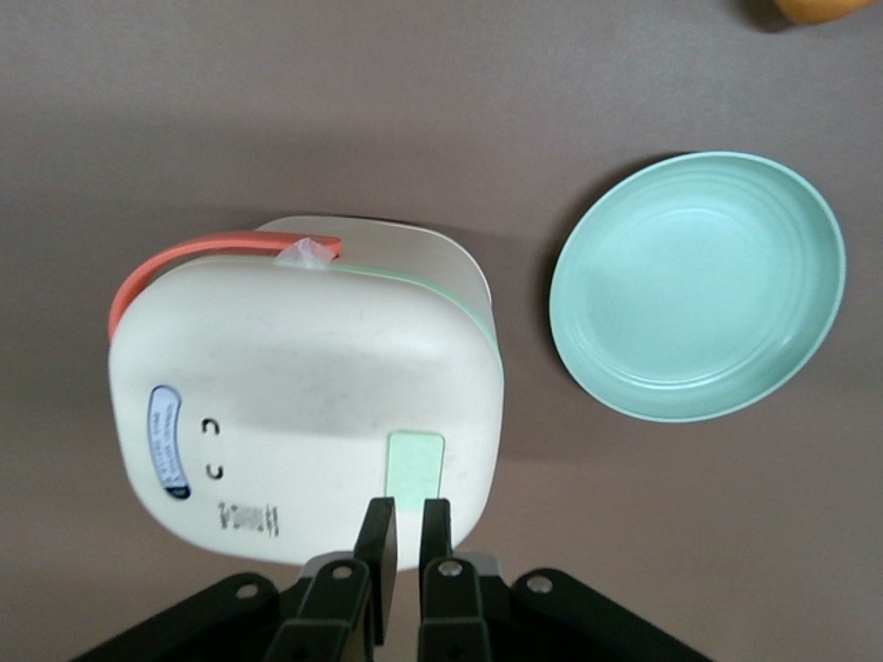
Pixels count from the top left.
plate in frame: 1
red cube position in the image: can't see any red cube
